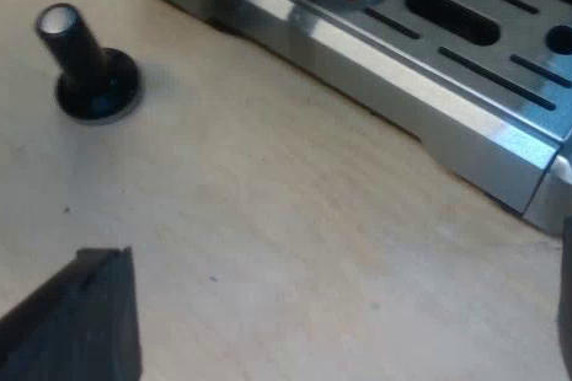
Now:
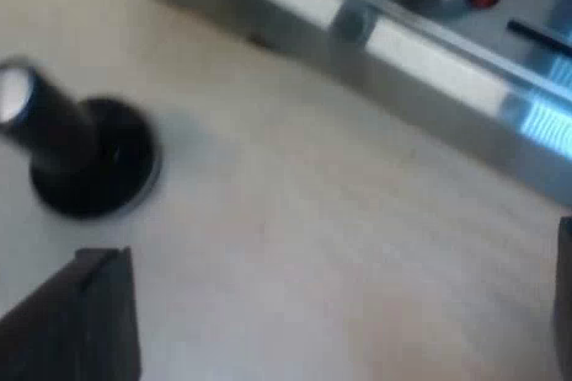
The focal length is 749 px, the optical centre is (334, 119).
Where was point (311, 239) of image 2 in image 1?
[236, 143]
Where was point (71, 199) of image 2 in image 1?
[82, 108]
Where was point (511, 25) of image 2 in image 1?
[364, 10]
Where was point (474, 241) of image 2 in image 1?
[338, 150]
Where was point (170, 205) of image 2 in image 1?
[146, 119]
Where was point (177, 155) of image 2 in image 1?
[155, 90]
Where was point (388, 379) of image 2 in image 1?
[273, 223]
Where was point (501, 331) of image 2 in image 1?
[347, 200]
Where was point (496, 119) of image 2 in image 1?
[351, 62]
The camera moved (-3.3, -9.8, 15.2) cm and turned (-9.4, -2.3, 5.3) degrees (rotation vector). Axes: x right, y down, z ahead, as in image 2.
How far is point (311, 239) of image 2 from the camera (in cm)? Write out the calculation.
In image 1: (236, 143)
Lens distortion: small
Corrected for the turn = (236, 143) rotated by (9.4, 2.3, -5.3) degrees = (263, 27)
Parallax in y = 27 - 239 = -212 px
Pixels from centre = 27 - 119 = -92 px
Depth = (focal length × move down - pixels from centre × move ahead) / parallax = (749 × (-9.8) - (-92) × 15.2) / (-212) = (-7340.2 - (-1398.4)) / (-212) = -5941.8 / (-212) = 28.0 cm
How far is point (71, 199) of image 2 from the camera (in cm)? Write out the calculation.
In image 1: (82, 108)
Lens distortion: small
Corrected for the turn = (82, 108) rotated by (9.4, 2.3, -5.3) degrees = (106, 7)
Parallax in y = 7 - 199 = -192 px
Pixels from centre = 7 - 119 = -112 px
Depth = (focal length × move down - pixels from centre × move ahead) / parallax = (749 × (-9.8) - (-112) × 15.2) / (-192) = (-7340.2 - (-1702.4)) / (-192) = -5637.8 / (-192) = 29.4 cm
